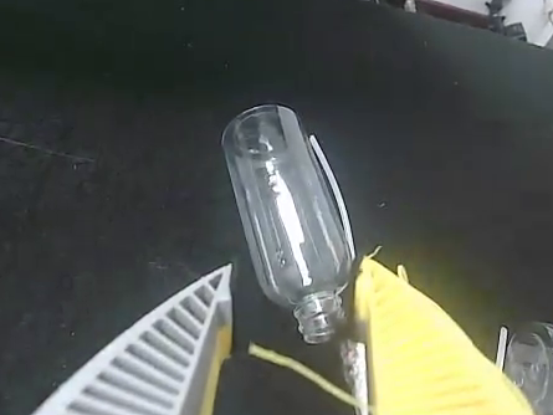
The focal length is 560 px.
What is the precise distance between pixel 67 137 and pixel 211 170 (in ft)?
0.292

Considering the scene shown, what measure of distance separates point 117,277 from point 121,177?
0.068 m

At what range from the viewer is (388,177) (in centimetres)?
34.9

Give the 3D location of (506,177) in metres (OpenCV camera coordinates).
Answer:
(0.151, -0.020, 0.361)

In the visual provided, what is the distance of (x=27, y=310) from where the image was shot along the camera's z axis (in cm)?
26.8

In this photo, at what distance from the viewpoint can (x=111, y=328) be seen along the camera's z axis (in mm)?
263

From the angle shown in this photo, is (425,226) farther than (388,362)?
Yes

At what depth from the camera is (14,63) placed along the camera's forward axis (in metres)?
0.384

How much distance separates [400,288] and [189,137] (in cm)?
25.3

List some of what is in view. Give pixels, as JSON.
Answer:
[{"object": "bare bottle", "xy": [285, 210]}]

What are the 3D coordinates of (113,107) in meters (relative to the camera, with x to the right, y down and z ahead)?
(-0.104, -0.064, 0.366)

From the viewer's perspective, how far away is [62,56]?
1.296 feet

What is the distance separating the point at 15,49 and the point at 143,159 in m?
0.140

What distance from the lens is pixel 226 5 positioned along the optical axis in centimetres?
46.1

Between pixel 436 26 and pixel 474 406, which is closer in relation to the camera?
pixel 474 406

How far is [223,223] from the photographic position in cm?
30.8

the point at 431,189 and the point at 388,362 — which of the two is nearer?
the point at 388,362

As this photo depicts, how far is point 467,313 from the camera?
280 millimetres
